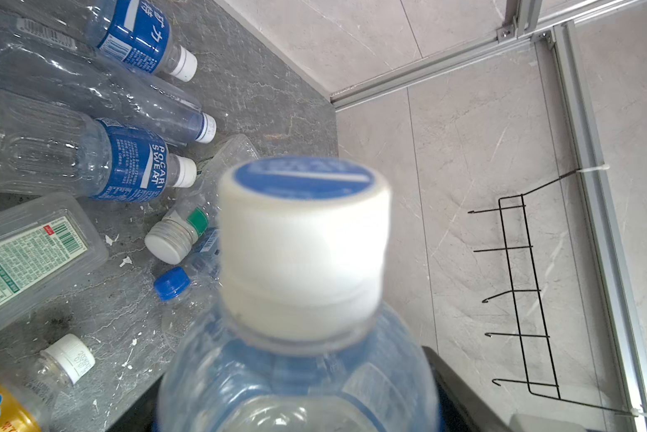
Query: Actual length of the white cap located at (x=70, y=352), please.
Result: 0.029 metres
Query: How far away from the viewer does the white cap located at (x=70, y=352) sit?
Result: 0.195 metres
